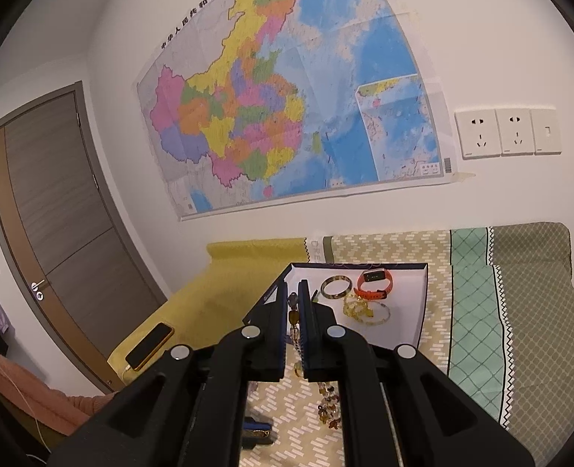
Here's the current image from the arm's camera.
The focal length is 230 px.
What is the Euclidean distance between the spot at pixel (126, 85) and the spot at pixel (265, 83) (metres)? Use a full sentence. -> distance from the spot at pixel (126, 85) to the spot at pixel (265, 83) is roughly 0.803 meters
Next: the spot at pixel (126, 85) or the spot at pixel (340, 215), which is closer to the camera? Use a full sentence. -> The nearer to the camera, of the spot at pixel (126, 85) and the spot at pixel (340, 215), is the spot at pixel (340, 215).
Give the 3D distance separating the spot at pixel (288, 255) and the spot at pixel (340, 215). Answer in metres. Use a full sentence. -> The spot at pixel (340, 215) lies at a distance from the spot at pixel (288, 255) of about 0.187 meters.
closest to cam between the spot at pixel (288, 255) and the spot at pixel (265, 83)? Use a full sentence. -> The spot at pixel (288, 255) and the spot at pixel (265, 83) differ in depth, and the closer of them is the spot at pixel (265, 83).
